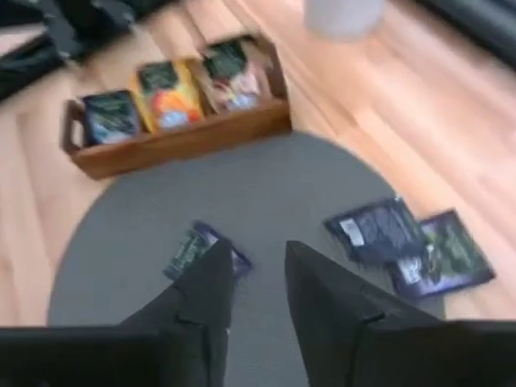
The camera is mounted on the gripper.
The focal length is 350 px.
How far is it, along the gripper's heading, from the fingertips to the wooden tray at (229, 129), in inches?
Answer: 10.8 in.
